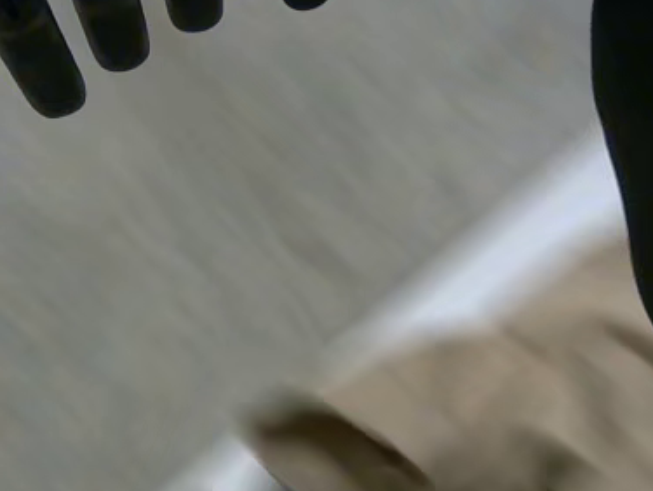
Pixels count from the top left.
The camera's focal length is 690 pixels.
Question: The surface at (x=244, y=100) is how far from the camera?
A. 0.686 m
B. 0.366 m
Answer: A. 0.686 m

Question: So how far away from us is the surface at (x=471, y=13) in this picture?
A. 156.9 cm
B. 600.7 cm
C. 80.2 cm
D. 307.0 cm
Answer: C. 80.2 cm

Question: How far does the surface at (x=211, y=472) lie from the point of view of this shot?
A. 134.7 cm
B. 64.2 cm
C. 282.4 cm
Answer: B. 64.2 cm

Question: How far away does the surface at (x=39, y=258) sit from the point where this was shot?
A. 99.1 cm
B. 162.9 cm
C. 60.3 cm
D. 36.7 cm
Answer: C. 60.3 cm

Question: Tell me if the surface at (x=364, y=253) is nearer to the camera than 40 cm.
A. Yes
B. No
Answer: B. No

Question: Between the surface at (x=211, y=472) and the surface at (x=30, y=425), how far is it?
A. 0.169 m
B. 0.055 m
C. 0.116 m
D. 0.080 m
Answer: A. 0.169 m

